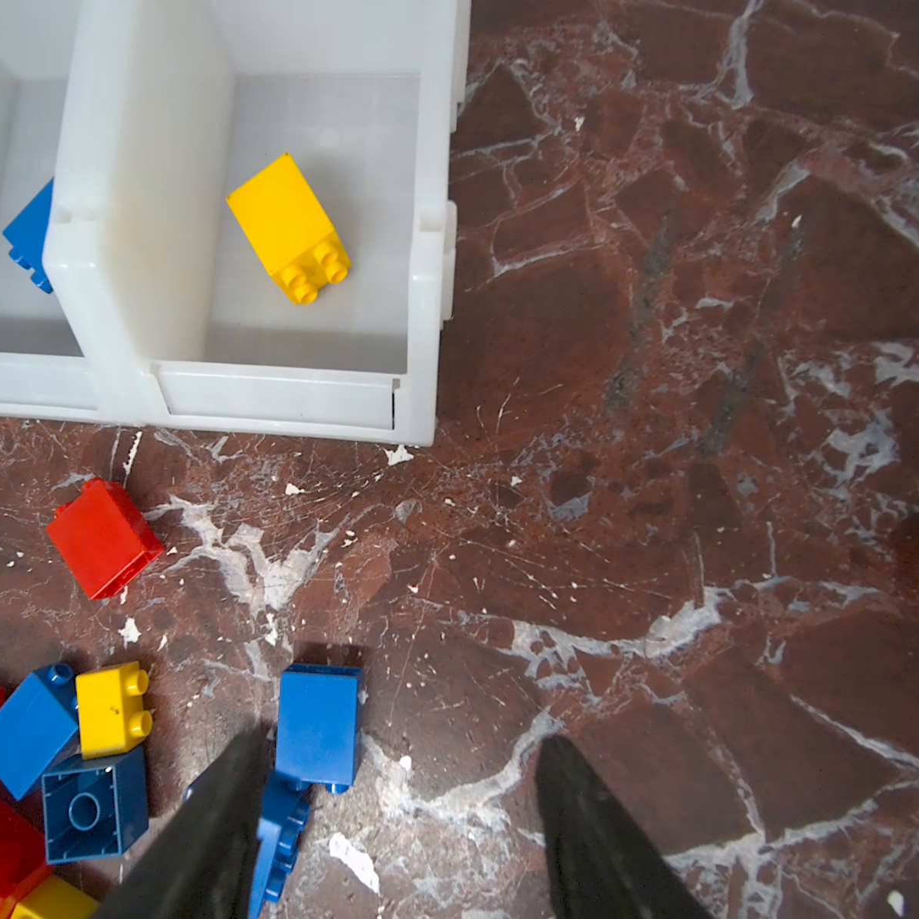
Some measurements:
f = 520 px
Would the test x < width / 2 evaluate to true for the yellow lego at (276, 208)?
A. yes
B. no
A
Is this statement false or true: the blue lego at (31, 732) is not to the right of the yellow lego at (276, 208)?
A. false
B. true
B
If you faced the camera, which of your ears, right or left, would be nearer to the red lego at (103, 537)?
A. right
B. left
A
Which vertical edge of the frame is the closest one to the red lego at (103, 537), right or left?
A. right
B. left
B
